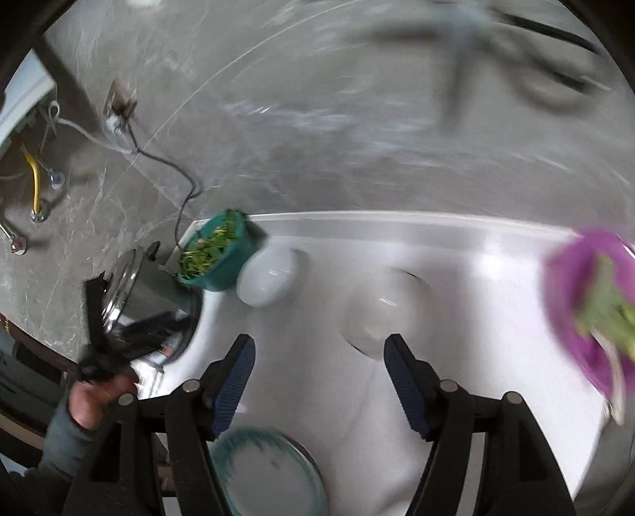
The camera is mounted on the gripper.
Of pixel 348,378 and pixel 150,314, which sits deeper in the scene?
The more distant is pixel 150,314.
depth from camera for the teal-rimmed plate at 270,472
Somewhere near 0.263 m.
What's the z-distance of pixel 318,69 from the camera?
Estimated at 0.200 m.
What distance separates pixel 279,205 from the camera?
It's about 0.488 m away.
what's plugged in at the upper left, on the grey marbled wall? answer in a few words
a dark power cord
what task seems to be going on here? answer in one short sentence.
someone seems to be using hand-held grippers to handle dishes and greens at a sink.
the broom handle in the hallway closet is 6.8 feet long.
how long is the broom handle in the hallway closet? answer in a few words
6.8 feet
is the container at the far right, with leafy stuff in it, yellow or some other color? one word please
purple
